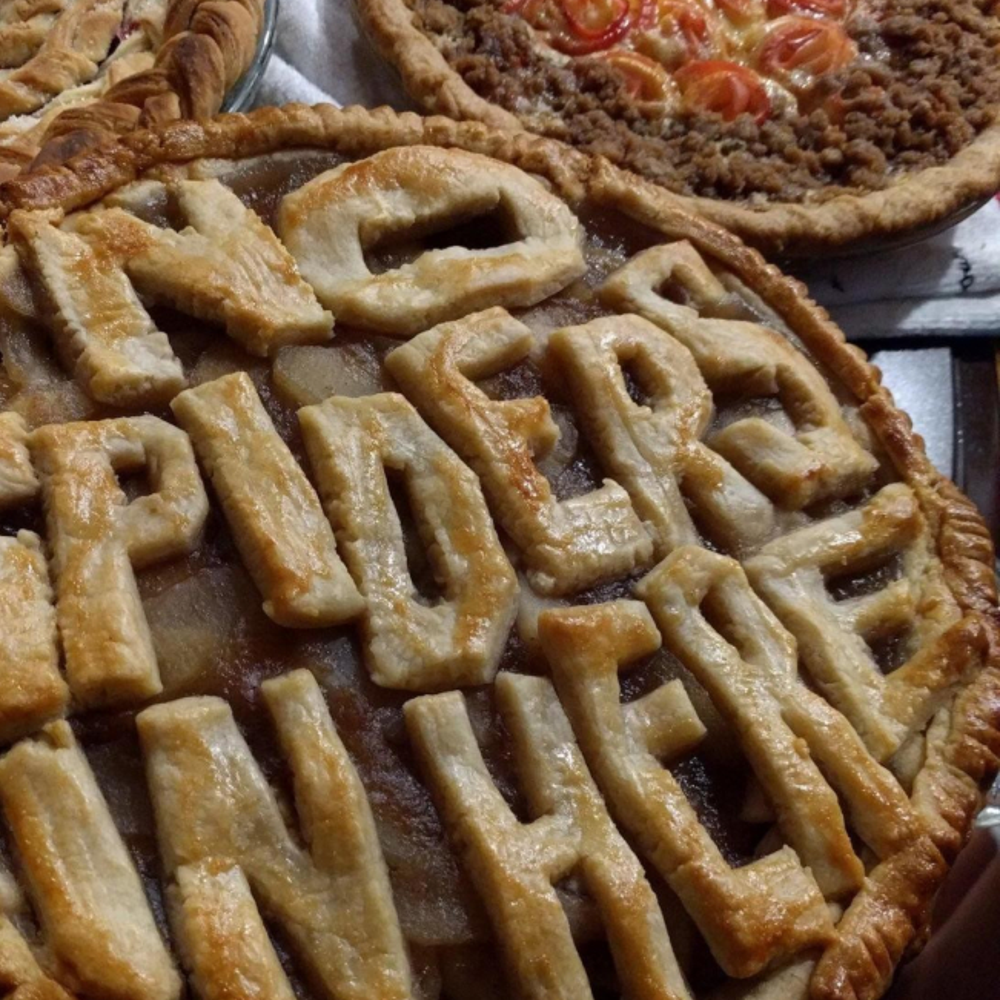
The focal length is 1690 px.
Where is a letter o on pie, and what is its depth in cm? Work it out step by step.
Location: (417, 214)
Edge pixels: (281, 235), (581, 238)
Size in pixels = sqrt((581 - 281)^2 + (238 - 235)^2) = 300 px
Real size ≈ 7.4 cm
Distance = focal length * real size / size in pixels = 1690 * 7.4 / 300 = 41.7 cm
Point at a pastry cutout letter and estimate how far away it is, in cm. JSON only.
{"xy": [535, 876], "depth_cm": 33.7}
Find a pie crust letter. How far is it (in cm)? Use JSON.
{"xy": [284, 880], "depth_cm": 32.8}
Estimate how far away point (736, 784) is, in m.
0.375
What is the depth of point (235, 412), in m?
0.374
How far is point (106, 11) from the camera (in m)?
0.533
